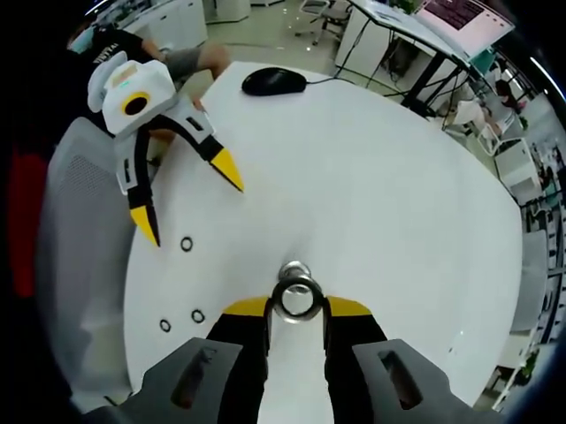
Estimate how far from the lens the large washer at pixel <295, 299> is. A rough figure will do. About 0.20 m
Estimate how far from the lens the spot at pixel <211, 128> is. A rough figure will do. About 0.17 m
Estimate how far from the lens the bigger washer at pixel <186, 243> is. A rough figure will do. About 0.21 m
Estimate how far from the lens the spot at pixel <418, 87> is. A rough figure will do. About 0.44 m
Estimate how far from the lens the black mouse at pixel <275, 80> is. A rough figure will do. About 0.25 m
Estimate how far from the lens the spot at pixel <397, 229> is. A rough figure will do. About 0.24 m
